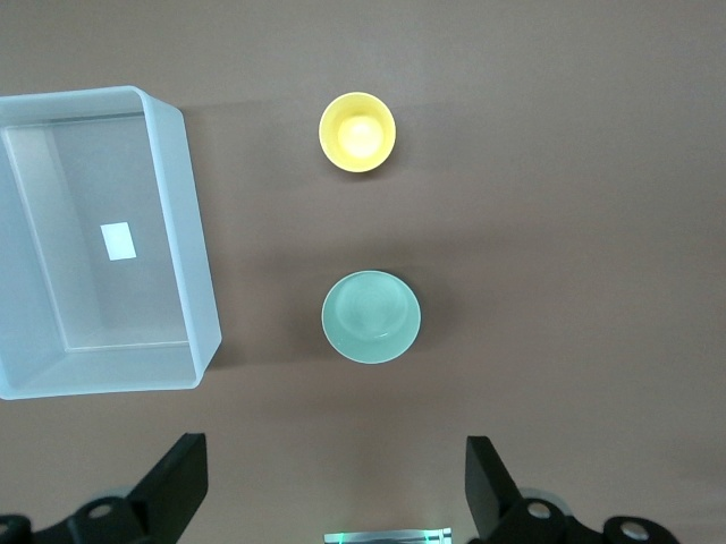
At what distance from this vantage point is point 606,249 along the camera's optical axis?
548 millimetres

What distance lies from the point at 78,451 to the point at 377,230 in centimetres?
54.9

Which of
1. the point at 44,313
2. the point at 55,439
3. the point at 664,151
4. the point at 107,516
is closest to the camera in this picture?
the point at 107,516

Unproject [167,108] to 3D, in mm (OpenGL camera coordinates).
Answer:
(-212, 179, -464)

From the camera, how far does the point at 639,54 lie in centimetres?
48.8

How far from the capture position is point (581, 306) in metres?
0.569

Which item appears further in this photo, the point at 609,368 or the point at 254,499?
the point at 254,499

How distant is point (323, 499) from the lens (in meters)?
0.659

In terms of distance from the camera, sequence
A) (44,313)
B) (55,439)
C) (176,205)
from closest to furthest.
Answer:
(176,205) → (44,313) → (55,439)

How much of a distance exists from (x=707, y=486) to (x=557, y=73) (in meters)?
0.626

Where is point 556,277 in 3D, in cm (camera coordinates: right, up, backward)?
(24.2, 0.0, -55.9)

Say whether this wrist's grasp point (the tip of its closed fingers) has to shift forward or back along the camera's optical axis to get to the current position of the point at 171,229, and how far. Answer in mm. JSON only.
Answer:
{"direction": "forward", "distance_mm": 289}

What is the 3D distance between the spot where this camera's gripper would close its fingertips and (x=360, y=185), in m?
0.407

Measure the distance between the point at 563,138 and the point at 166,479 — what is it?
0.533m

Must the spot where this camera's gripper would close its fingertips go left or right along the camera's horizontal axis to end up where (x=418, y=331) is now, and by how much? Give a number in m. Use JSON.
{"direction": "right", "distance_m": 0.073}

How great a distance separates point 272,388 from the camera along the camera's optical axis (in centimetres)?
61.0

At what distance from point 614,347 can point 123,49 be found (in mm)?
709

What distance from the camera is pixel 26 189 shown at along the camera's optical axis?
0.537 meters

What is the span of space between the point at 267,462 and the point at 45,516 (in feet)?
1.193

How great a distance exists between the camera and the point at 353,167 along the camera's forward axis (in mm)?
508

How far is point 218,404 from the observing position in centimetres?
61.8

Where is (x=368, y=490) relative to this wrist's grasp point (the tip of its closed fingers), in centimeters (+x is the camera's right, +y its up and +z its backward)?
(1.3, -25.6, -48.9)

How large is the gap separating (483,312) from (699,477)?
0.419 m

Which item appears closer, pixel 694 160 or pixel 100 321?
pixel 694 160

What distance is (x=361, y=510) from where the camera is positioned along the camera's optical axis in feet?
2.177

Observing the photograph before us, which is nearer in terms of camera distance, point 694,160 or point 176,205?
point 176,205

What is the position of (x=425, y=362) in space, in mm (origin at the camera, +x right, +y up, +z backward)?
(80, -115, -595)
